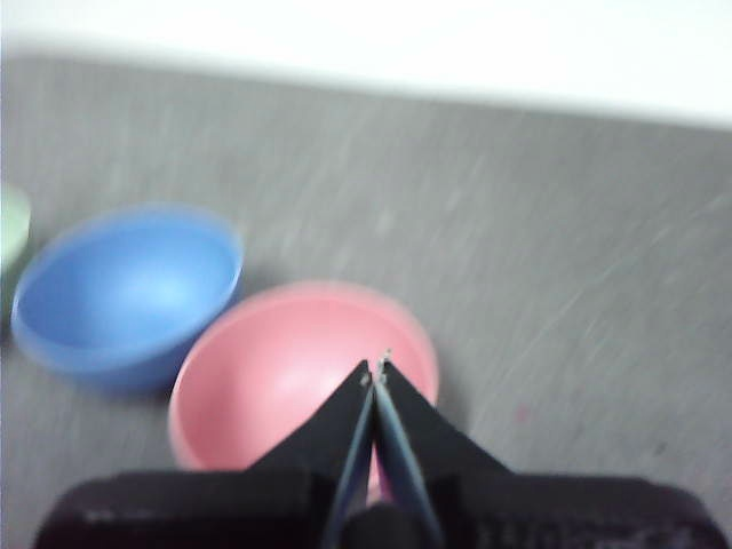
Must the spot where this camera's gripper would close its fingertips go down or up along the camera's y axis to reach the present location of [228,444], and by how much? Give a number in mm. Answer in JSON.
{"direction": "down", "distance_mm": 79}

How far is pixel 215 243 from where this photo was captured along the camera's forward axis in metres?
0.403

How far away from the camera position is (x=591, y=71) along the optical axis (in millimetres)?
722

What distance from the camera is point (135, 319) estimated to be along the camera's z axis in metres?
0.416

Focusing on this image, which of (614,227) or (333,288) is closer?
(333,288)

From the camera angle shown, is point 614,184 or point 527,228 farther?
point 614,184

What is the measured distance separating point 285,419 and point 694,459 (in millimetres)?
273

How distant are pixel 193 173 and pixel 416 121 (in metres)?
0.304

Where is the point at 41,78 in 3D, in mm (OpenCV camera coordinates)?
(-516, -302, 800)

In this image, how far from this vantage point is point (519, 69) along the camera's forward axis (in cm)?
74.3

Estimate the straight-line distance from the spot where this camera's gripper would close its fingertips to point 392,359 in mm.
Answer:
213

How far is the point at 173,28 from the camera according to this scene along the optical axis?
0.834 metres

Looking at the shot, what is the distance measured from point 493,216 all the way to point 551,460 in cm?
27.6

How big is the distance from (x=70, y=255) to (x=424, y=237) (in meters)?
0.308

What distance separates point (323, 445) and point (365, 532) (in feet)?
0.058

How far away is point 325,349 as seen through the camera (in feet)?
1.206

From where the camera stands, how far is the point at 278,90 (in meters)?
0.778

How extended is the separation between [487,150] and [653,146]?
21.5 cm

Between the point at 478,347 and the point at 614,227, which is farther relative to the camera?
the point at 614,227

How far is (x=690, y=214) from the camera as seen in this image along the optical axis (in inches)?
21.74

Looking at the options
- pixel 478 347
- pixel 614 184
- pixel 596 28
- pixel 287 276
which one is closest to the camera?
pixel 478 347

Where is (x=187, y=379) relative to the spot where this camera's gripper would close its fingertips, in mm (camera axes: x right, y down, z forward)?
(-110, 36, 168)

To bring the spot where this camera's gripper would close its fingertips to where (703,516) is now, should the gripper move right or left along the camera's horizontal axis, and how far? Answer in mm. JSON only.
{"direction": "right", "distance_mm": 35}

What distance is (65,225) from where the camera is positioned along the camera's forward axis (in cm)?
52.6

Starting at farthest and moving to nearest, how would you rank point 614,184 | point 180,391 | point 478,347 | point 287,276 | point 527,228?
1. point 614,184
2. point 527,228
3. point 287,276
4. point 478,347
5. point 180,391

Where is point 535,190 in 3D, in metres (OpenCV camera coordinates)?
(0.182, -0.094, 0.585)

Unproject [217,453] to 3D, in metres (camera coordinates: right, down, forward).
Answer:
(-0.092, 0.106, 0.303)
